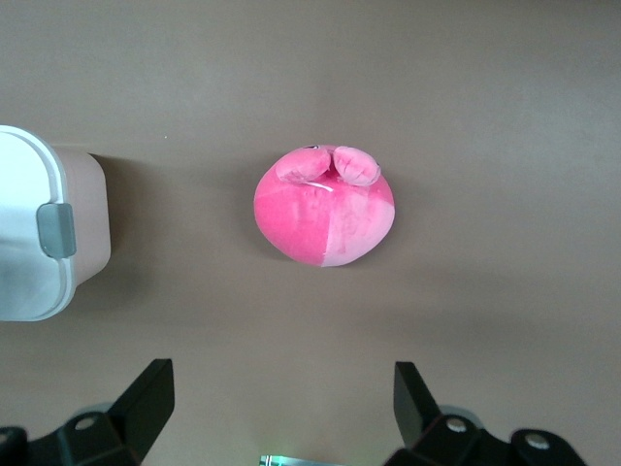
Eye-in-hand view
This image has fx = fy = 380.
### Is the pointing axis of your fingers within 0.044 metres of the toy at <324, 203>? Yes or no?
no

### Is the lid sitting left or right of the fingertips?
left

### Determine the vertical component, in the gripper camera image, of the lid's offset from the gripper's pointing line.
up by 0.027 metres

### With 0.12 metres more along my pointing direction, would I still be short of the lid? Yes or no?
yes

